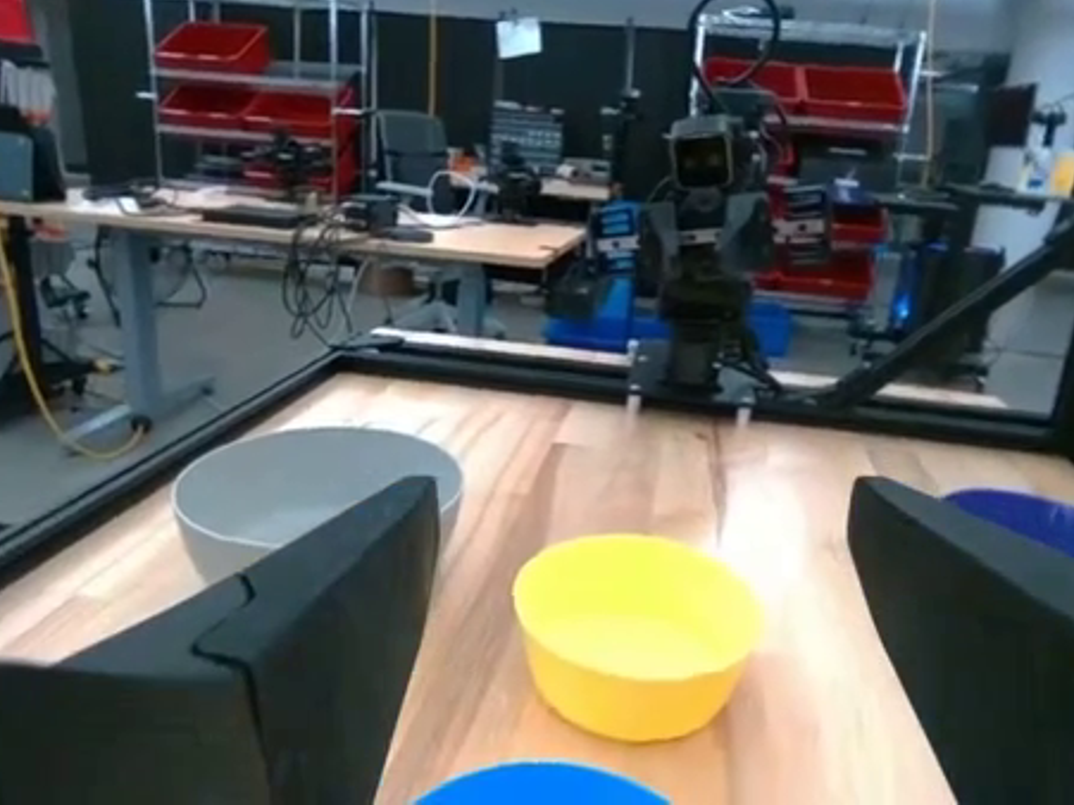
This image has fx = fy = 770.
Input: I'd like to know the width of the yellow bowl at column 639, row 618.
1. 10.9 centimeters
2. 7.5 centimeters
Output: 1. 10.9 centimeters
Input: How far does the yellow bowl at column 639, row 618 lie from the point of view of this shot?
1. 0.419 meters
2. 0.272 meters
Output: 1. 0.419 meters
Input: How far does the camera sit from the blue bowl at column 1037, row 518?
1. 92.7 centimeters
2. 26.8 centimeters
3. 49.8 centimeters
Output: 3. 49.8 centimeters
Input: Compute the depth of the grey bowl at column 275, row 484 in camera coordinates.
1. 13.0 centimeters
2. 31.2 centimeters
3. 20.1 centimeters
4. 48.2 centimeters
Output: 4. 48.2 centimeters
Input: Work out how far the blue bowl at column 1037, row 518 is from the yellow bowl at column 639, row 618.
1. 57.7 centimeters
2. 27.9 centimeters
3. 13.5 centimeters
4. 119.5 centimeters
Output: 2. 27.9 centimeters
